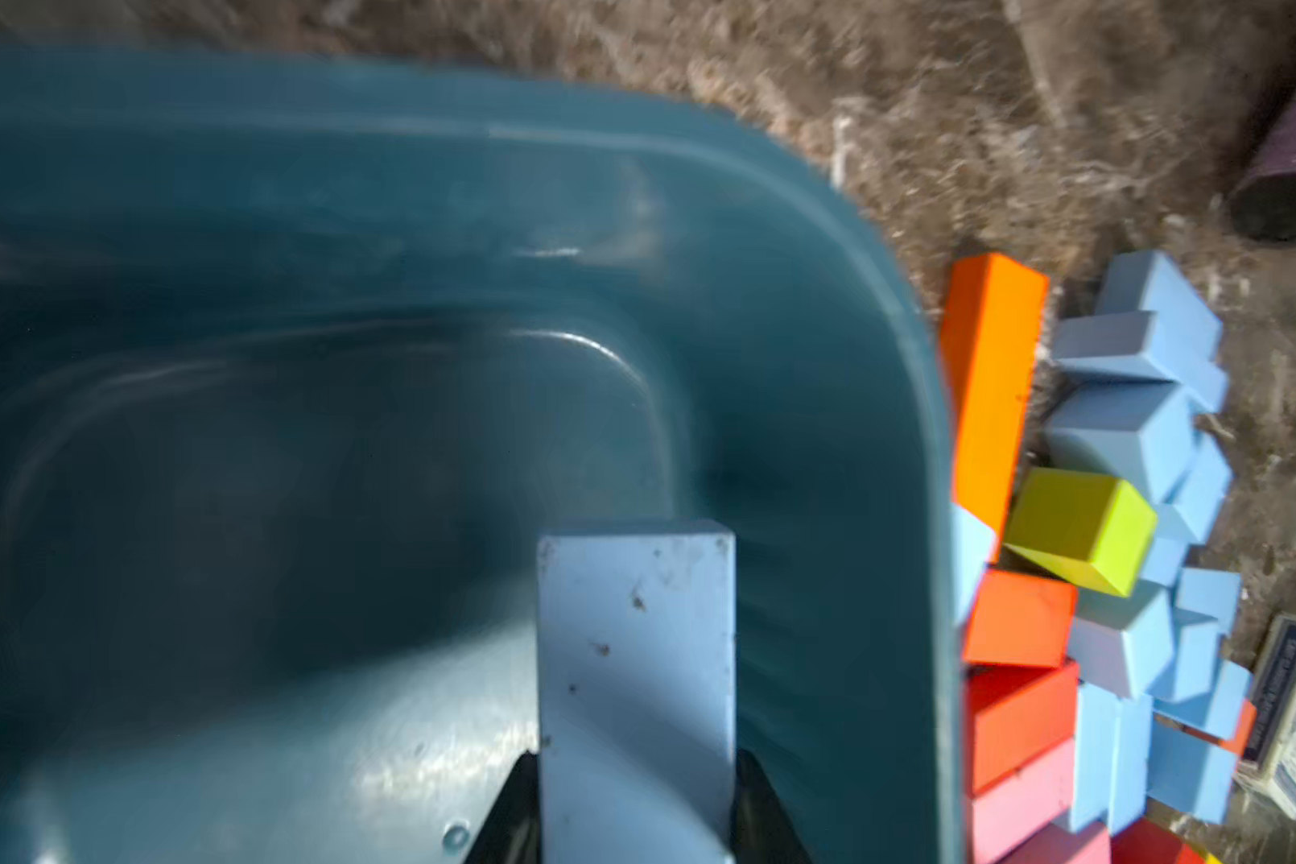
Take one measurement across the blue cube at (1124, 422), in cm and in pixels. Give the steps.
True span ~ 3.3 cm
Edges: (1105, 474), (1140, 384)
Span in pixels = sqrt((1140 - 1105)**2 + (474 - 384)**2) = 97 px
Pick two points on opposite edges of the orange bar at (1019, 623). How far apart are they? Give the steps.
True span ~ 3.0 cm
Edges: (1012, 664), (1028, 575)
Span in pixels = sqrt((1028 - 1012)**2 + (664 - 575)**2) = 90 px
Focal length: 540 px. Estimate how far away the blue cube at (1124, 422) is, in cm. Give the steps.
Distance from the camera = focal length * true span / span in pixels = 540 * 3.3 / 97 = 18.4 cm
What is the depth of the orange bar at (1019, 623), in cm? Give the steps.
Distance from the camera = focal length * true span / span in pixels = 540 * 3.0 / 90 = 18.0 cm
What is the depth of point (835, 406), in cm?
9.7
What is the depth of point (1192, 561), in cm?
27.1
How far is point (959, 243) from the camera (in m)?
0.18
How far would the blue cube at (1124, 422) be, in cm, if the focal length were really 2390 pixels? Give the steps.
Distance from the camera = focal length * true span / span in pixels = 2390 * 3.3 / 97 = 81.3 cm
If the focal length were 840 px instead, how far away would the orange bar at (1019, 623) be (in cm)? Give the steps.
Distance from the camera = focal length * true span / span in pixels = 840 * 3.0 / 90 = 28.0 cm
